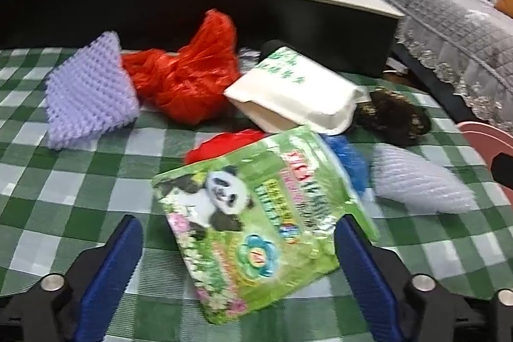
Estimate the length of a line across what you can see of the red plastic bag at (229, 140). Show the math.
Real span: about 5.7 cm
Edges: (184, 159), (256, 130)
Span in the image = sqrt((256 - 184)^2 + (159 - 130)^2) = 78 px
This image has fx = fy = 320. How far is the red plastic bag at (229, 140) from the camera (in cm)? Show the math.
Depth = focal length * real span / span in the image = 320 * 5.7 / 78 = 23.4 cm
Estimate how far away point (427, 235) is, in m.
0.213
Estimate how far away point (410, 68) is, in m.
1.182
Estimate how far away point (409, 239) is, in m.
0.210
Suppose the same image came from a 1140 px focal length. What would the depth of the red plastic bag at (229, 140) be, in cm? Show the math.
Depth = focal length * real span / span in the image = 1140 * 5.7 / 78 = 83.3 cm
